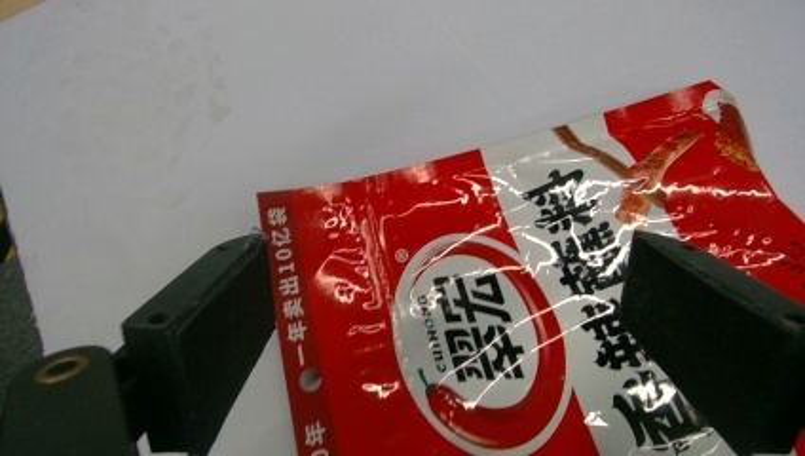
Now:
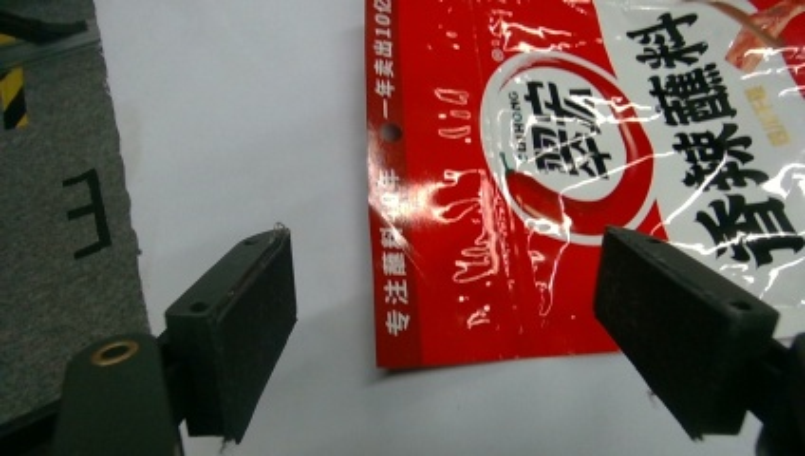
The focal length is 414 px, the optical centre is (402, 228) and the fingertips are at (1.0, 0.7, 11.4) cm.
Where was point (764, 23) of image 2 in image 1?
[643, 177]
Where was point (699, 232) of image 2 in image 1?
[618, 421]
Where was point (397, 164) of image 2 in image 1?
[321, 414]
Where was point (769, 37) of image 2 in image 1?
[650, 191]
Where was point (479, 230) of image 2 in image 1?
out of view
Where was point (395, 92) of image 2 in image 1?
[308, 332]
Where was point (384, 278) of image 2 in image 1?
out of view
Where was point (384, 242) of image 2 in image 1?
out of view
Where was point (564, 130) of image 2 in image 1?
[476, 326]
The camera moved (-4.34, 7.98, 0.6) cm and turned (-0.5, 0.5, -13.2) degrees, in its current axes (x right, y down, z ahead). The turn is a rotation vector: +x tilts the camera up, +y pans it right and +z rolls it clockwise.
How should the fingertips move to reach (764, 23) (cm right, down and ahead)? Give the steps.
Match in image 1: (643, 177)
Lens distortion: small
With the camera's turn undone = (643, 177) rotated by (0.5, -0.5, 13.2) degrees = (644, 229)
Shift in y = 229 - 23 = 206 px
Pixels from centre = 229 - 228 = 1 px
Depth = (focal length * move down - pixels from centre * move ahead) / shift = (414 * 7.98 - 1 * 0.6) / 206 = (3303.72 - 0.6) / 206 = 3303.12 / 206 = 16.0 cm
Right of the camera = (x - centre x) * depth / focal length = (764 - 402) * 16.0 / 414 = 14.0 cm
Down from the camera = (y - centre y) * depth / focal length = (23 - 228) * 16.0 / 414 = -7.9 cm
From the fingertips = (right, down, depth) - fingertips = (14.0, -7.9, 16.0) - (1.0, 0.7, 11.4) = (13.0, -8.6, 4.6) cm
Between the fingers? no
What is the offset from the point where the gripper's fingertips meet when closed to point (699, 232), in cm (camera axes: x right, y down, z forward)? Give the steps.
Match in image 1: (618, 421)
Lens distortion: small
With the camera's turn undone = (618, 421) rotated by (0.5, -0.5, 13.2) degrees = (564, 459)
Shift in y = 459 - 232 = 227 px
Pixels from centre = 459 - 228 = 231 px
Depth = (focal length * move down - pixels from centre * move ahead) / shift = (414 * 7.98 - 231 * 0.6) / 227 = (3303.72 - 138.6) / 227 = 3165.12 / 227 = 13.9 cm
Right of the camera = (x - centre x) * depth / focal length = (699 - 402) * 13.9 / 414 = 10.0 cm
Down from the camera = (y - centre y) * depth / focal length = (232 - 228) * 13.9 / 414 = 0.1 cm
From the fingertips = (right, down, depth) - fingertips = (10.0, 0.1, 13.9) - (1.0, 0.7, 11.4) = (9.0, -0.6, 2.5) cm
Between the fingers? no
